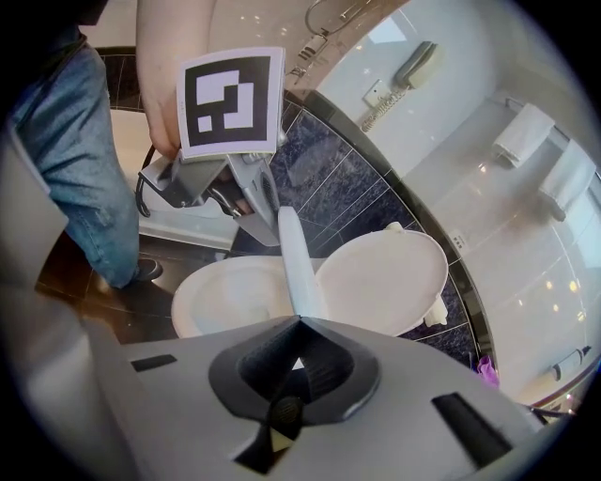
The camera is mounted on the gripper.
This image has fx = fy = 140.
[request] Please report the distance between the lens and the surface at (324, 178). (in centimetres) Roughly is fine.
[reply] Roughly 55 cm from the viewpoint.
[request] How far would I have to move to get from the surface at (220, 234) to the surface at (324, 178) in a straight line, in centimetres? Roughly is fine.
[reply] About 63 cm.
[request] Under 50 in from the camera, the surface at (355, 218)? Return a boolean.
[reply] True
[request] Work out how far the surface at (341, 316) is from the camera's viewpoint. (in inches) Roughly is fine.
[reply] That's 19 in.
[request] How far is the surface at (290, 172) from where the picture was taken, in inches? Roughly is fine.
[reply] The camera is 20 in from the surface at (290, 172).
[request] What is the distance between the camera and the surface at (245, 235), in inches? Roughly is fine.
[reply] Its depth is about 30 in.
